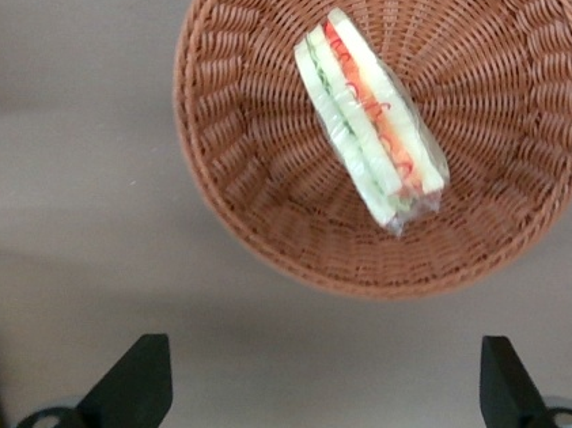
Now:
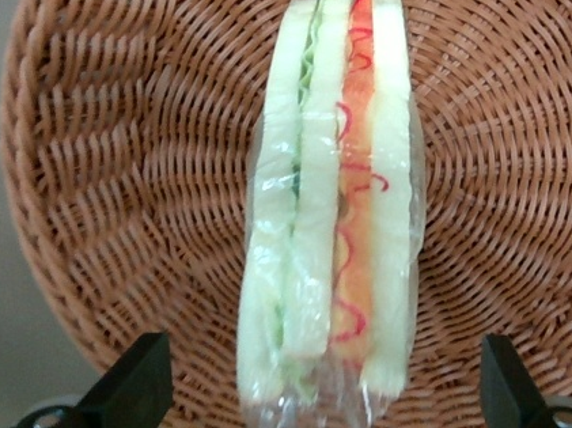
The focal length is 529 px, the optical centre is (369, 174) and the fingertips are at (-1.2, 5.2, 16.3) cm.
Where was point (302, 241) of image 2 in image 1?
[366, 149]
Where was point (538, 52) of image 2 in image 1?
[465, 9]
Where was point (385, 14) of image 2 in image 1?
[342, 26]
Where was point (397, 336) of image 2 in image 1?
[428, 163]
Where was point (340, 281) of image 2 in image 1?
[392, 156]
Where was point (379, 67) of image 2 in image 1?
[354, 54]
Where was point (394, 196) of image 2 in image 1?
[395, 107]
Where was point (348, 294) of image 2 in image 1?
[398, 158]
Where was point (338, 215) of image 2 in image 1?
[376, 131]
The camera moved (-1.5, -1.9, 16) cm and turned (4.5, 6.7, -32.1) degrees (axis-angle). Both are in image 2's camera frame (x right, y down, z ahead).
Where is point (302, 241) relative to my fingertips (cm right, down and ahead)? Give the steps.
In image 1: (366, 149)
Lens distortion: small
Without the rotation = (366, 149) rotated by (-4.5, -6.7, 32.1) degrees = (310, 174)
Shift in y = 174 - 241 = -67 px
Pixels from centre = 174 - 174 = 0 px
Depth = (focal length * move down - pixels from centre * move ahead) / shift = (529 * (-1.9) - 0 * 16) / (-67) = (-1005.1 - 0) / (-67) = -1005.1 / (-67) = 15.0 cm
Right of the camera = (x - centre x) * depth / focal length = (302 - 369) * 15.0 / 529 = -1.9 cm
Down from the camera = (y - centre y) * depth / focal length = (241 - 174) * 15.0 / 529 = 1.9 cm
From the fingertips = (right, down, depth) - fingertips = (-1.9, 1.9, 15.0) - (-1.2, 5.2, 16.3) = (-0.7, -3.3, -1.3) cm
If I closed now, would that point be between the fingertips? no
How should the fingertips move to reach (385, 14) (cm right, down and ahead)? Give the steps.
In image 1: (342, 26)
Lens distortion: small
Without the rotation = (342, 26) rotated by (-4.5, -6.7, 32.1) degrees = (354, 59)
Shift in y = 59 - 14 = 45 px
Pixels from centre = 59 - 174 = -115 px
Depth = (focal length * move down - pixels from centre * move ahead) / shift = (529 * (-1.9) - (-115) * 16) / 45 = (-1005.1 - (-1840)) / 45 = 834.9 / 45 = 18.6 cm
Right of the camera = (x - centre x) * depth / focal length = (385 - 369) * 18.6 / 529 = 0.6 cm
Down from the camera = (y - centre y) * depth / focal length = (14 - 174) * 18.6 / 529 = -5.6 cm
From the fingertips = (right, down, depth) - fingertips = (0.6, -5.6, 18.6) - (-1.2, 5.2, 16.3) = (1.8, -10.8, 2.3) cm
If I closed now, would that point be between the fingertips? no
